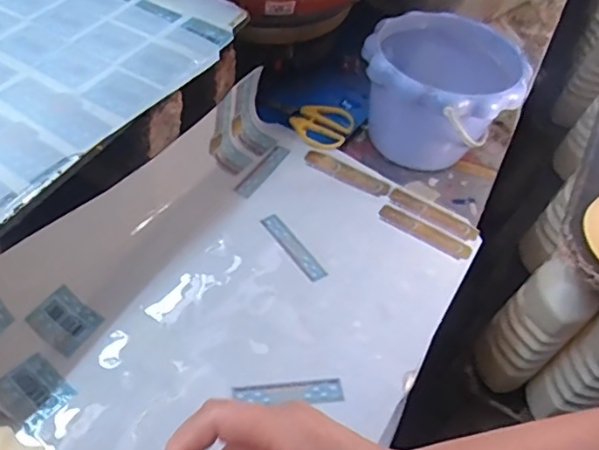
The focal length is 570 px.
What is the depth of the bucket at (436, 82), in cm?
58.7
